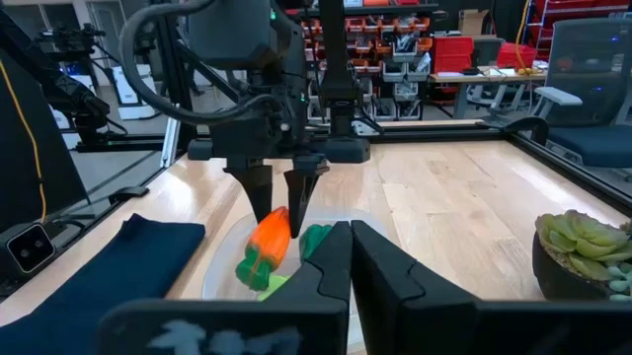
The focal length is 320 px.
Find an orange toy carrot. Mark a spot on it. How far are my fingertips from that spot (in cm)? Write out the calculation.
Where the fingertips would meet: at (348, 234), depth ≈ 10.9 cm
Orange toy carrot: at (269, 242), depth ≈ 29.9 cm
Ahead = object depth − fingertip depth = 29.9 − 10.9 = 19.0 cm
Right of the fingertips ≈ -5.6 cm
Down from the fingertips ≈ 4.0 cm
Total distance = √(ahead² + right² + down²) = √(19.0² + (-5.6)² + 4.0²) = 20.2 cm
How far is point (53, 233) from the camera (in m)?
0.381
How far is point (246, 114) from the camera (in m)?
0.251
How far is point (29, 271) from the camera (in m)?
0.342
